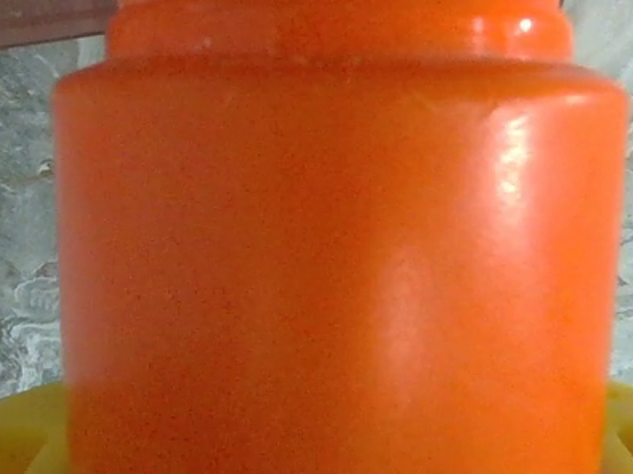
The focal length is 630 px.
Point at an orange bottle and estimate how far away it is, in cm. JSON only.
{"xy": [338, 156], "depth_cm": 4.9}
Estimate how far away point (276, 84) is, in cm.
4.9
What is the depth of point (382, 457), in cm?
5.1
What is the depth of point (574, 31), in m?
0.099
